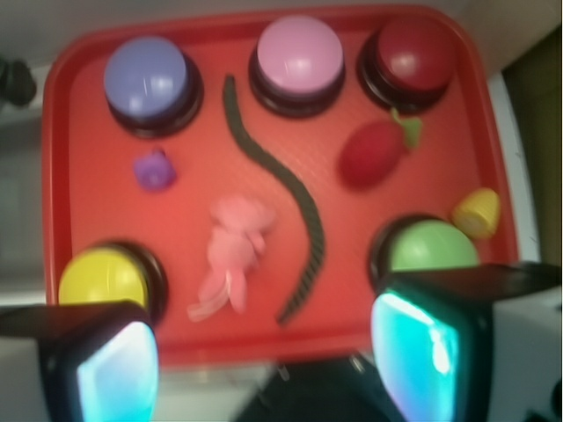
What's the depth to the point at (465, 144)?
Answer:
26.4 centimeters
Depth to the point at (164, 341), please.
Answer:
23.8 centimeters
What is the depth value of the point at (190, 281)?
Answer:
24.4 centimeters
